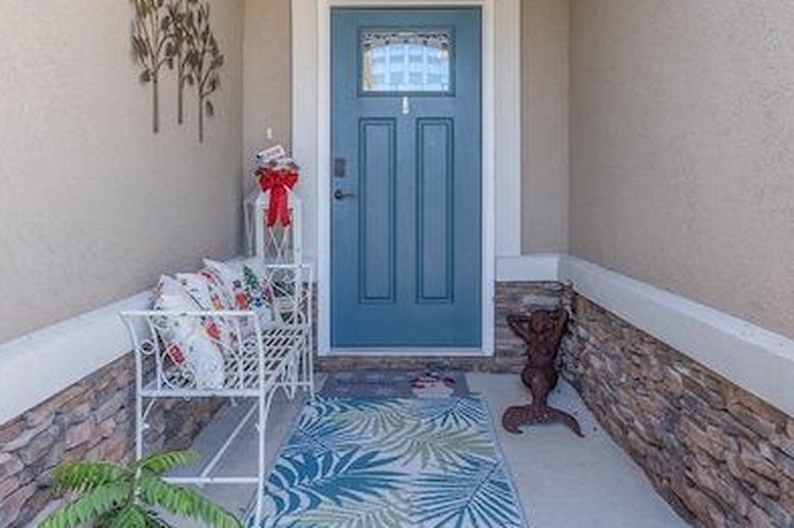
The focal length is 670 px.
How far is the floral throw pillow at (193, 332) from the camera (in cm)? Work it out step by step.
Endpoints: (160, 277), (219, 389)
Real span ≈ 41.9 cm
Span in pixels = sqrt((219 - 160)^2 + (389 - 277)^2) = 127 px
Distance = focal length * real span / span in pixels = 670 * 41.9 / 127 = 221.0 cm
